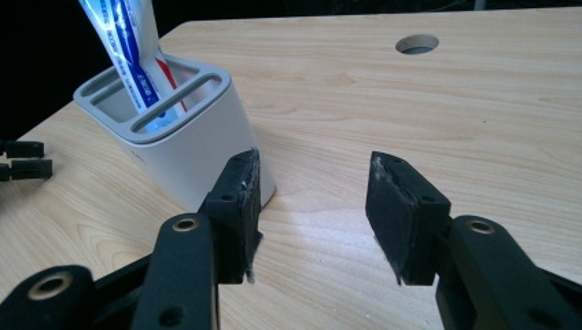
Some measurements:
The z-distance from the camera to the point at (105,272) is 26 cm.
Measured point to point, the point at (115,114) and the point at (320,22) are 36 cm apart.
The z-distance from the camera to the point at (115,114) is 24 cm.
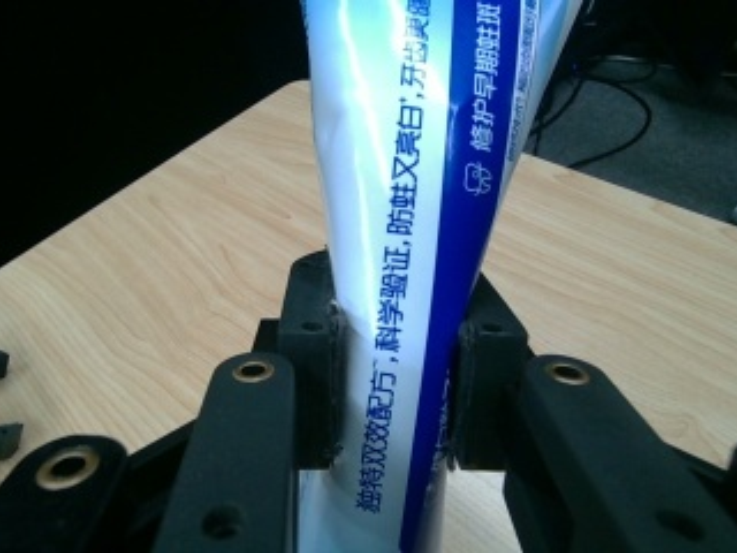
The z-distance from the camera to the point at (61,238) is 44 cm.
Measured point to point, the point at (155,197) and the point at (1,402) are 22 cm apart.
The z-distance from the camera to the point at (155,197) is 46 cm.
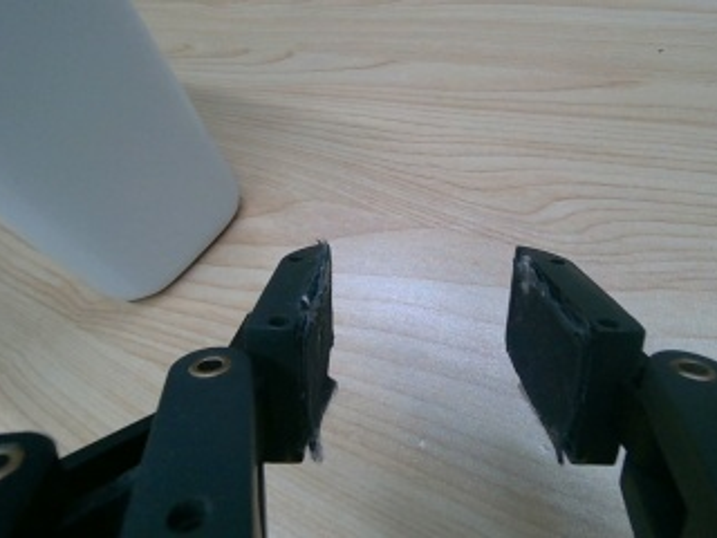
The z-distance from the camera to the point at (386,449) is 14 cm.
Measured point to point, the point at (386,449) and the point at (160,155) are 12 cm apart.
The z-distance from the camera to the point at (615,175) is 17 cm.
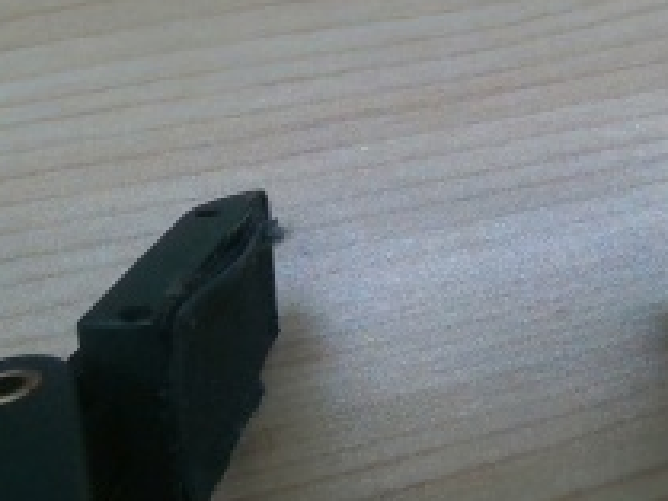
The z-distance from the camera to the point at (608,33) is 13 cm.
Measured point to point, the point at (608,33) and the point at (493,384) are 8 cm apart.
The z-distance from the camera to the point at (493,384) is 11 cm.
